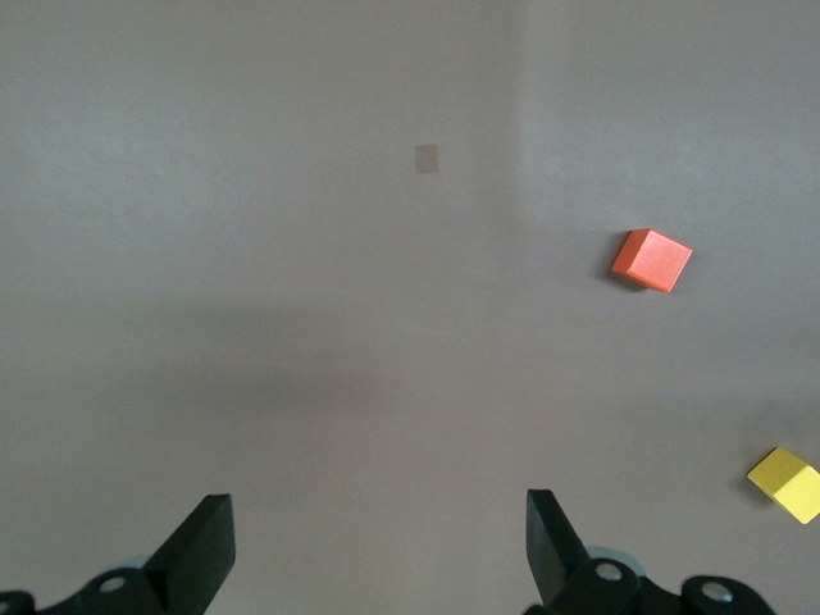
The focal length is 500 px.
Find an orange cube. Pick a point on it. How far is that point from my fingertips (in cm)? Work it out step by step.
Where the fingertips would meet: pixel (383, 500), depth ≈ 16.4 cm
Orange cube: pixel (650, 259), depth ≈ 49.1 cm
Ahead = object depth - fingertip depth = 49.1 - 16.4 = 32.7 cm
Right of the fingertips ≈ 24.5 cm
Down from the fingertips ≈ -11.6 cm
Distance = sqrt(ahead^2 + right^2 + down^2) = sqrt(32.7^2 + 24.5^2 + (-11.6)^2) = 42.5 cm
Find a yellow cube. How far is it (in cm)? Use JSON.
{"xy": [784, 484], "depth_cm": 52.2}
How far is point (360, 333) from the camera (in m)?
0.565
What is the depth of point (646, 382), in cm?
55.8
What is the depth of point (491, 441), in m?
0.577
